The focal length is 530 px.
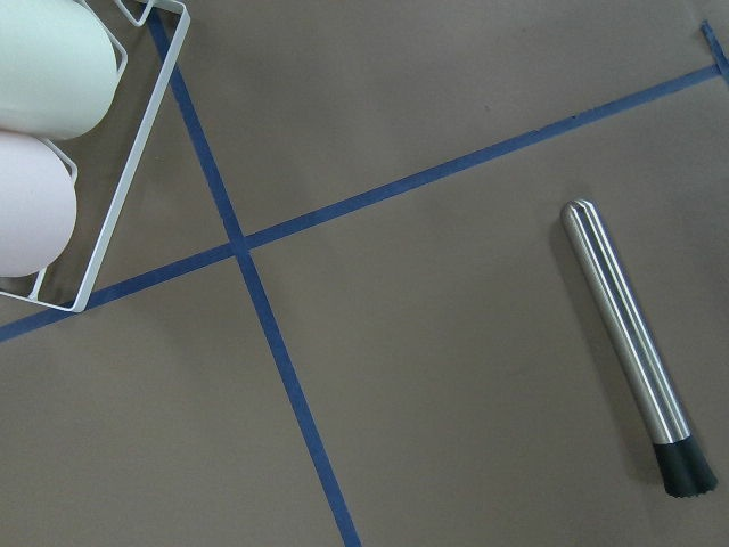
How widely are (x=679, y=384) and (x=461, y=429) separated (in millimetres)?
162

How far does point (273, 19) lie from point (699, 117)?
333 millimetres

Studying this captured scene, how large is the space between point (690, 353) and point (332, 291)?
26.2cm

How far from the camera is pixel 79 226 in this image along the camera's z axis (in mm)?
355

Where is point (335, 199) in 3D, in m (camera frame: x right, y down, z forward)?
(-0.021, -0.054, 0.374)

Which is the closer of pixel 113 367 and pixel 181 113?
pixel 113 367

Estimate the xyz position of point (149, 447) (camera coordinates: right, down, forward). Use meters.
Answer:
(-0.138, 0.110, 0.340)

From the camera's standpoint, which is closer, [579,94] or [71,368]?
[71,368]

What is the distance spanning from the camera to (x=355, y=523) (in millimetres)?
345

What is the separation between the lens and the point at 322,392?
0.355 meters

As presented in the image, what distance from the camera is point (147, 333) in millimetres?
350

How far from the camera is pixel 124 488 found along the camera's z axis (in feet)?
1.100

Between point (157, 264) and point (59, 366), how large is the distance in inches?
3.51

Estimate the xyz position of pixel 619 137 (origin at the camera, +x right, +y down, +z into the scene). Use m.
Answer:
(0.192, -0.105, 0.399)

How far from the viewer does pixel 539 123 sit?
1.298 ft

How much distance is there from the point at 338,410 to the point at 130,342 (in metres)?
0.144

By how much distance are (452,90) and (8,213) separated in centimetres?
29.5

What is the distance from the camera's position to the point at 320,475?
347 millimetres

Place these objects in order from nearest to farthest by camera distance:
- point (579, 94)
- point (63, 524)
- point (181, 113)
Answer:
1. point (63, 524)
2. point (181, 113)
3. point (579, 94)

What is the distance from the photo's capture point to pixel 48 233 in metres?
0.262

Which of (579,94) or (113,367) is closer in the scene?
(113,367)

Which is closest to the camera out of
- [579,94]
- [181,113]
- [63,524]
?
[63,524]

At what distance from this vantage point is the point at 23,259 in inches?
10.15
